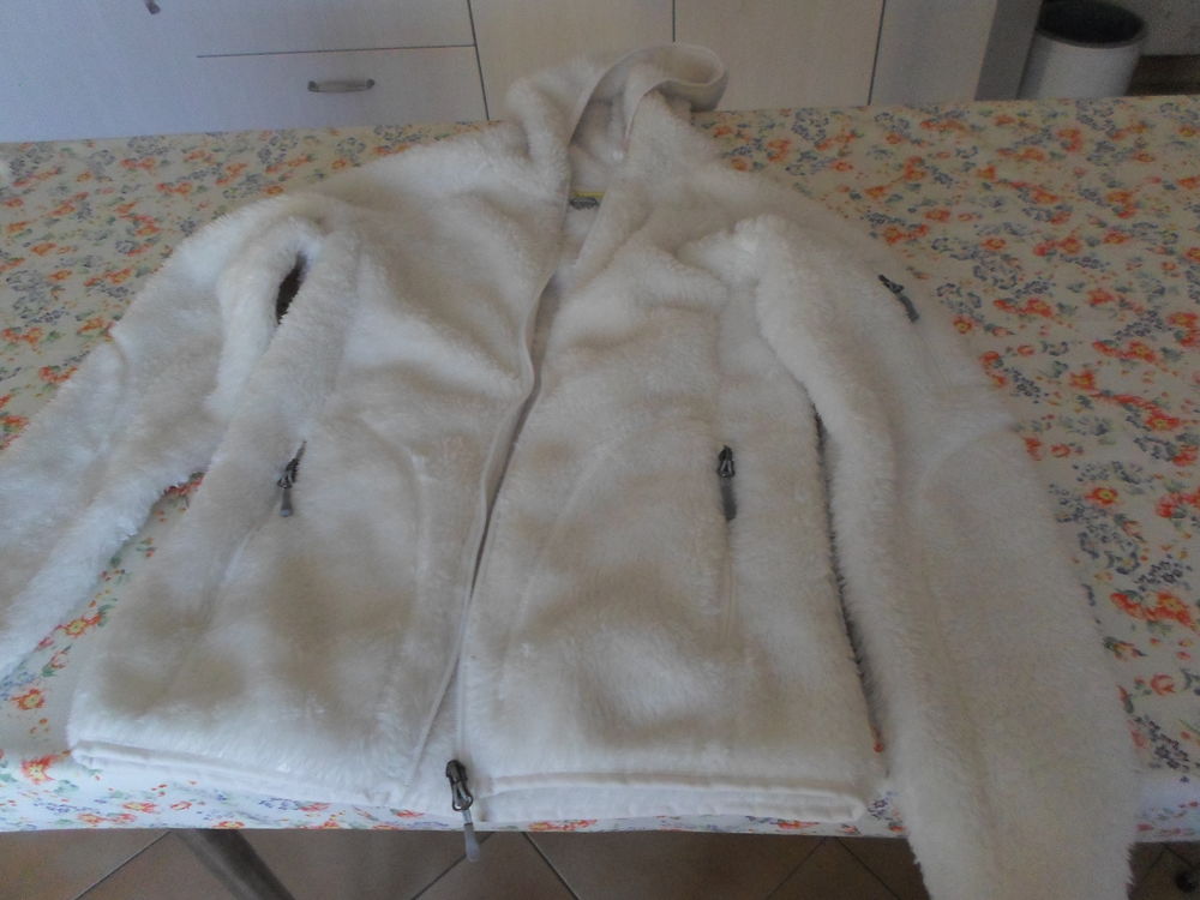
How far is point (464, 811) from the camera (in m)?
0.457
